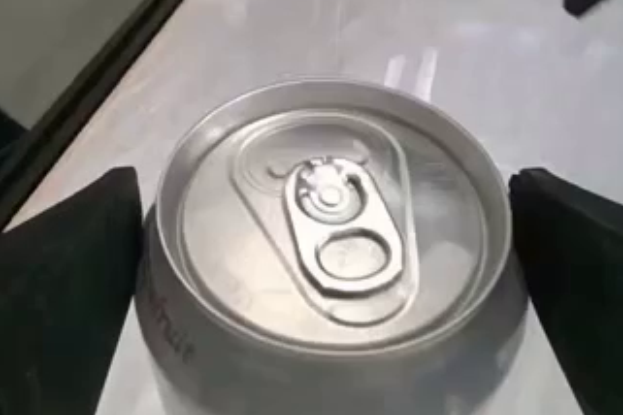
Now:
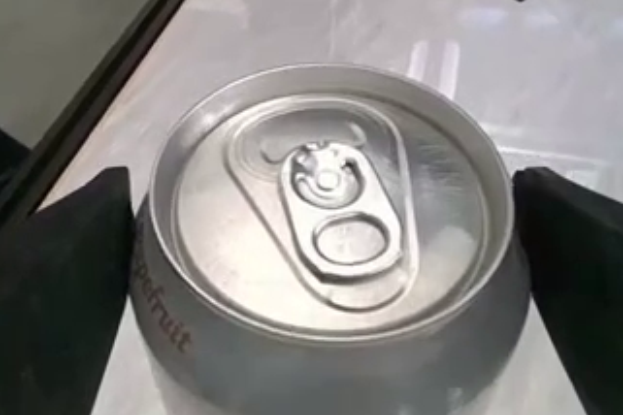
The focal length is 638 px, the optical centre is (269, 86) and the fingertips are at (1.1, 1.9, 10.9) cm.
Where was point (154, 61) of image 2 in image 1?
[159, 48]
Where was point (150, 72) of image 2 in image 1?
[155, 59]
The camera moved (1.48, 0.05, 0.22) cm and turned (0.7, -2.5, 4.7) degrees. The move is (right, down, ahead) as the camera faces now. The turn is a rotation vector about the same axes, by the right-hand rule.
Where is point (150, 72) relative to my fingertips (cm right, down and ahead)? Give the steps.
In image 1: (155, 59)
Lens distortion: small
Without the rotation = (155, 59) rotated by (-0.7, 2.5, -4.7) degrees = (182, 75)
Parallax in x = 182 - 150 = 32 px
Pixels from centre = 182 - 269 = -87 px
Depth = (focal length * move right - pixels from centre * move ahead) / parallax = (638 * 1.48 - (-87) * 0.22) / 32 = (944.24 - (-19.14)) / 32 = 963.38 / 32 = 30.1 cm
Right of the camera = (x - centre x) * depth / focal length = (150 - 269) * 30.1 / 638 = -5.6 cm
Down from the camera = (y - centre y) * depth / focal length = (72 - 86) * 30.1 / 638 = -0.7 cm
Offset = (right, down, depth) - fingertips = (-5.6, -0.7, 30.1) - (1.1, 1.9, 10.9) = (-6.7, -2.6, 19.2) cm
If I closed now, would that point be between the fingertips? no
